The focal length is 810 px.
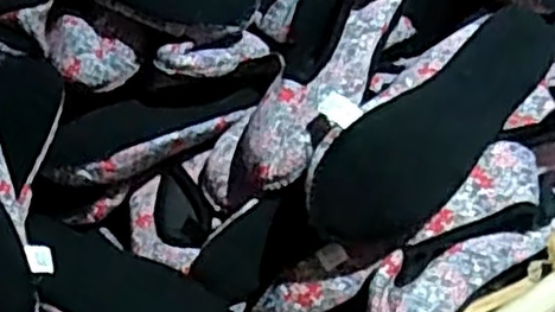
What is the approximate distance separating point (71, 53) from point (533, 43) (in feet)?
1.334

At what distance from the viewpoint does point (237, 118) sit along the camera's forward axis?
0.746m

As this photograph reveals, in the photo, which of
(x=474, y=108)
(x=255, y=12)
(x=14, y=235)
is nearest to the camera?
(x=14, y=235)

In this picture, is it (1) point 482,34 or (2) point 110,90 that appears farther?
(2) point 110,90

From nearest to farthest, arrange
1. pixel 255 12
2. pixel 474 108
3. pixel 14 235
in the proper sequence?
pixel 14 235
pixel 474 108
pixel 255 12

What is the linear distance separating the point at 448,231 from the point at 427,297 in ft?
0.223

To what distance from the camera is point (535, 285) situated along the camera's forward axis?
621 millimetres

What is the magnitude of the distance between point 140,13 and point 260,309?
276mm

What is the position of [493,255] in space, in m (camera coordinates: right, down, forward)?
(0.164, 0.076, 0.628)

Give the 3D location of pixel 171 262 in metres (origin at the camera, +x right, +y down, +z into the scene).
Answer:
(-0.090, 0.090, 0.678)

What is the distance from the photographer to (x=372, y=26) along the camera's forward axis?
69.6 centimetres

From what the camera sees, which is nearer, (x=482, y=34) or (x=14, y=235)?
(x=14, y=235)

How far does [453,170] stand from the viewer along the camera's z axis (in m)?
0.652

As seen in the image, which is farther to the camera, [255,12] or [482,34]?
[255,12]

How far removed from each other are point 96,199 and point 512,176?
35.2 centimetres

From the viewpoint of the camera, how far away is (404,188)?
641 millimetres

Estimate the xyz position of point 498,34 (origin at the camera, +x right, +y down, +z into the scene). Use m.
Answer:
(0.178, -0.098, 0.669)

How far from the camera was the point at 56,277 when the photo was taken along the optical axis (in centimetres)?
64.0

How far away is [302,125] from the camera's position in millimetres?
666

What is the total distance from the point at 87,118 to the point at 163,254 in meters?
0.159

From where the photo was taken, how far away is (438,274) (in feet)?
1.997

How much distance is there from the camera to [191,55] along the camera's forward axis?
71.0 centimetres

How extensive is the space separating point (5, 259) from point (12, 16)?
257mm
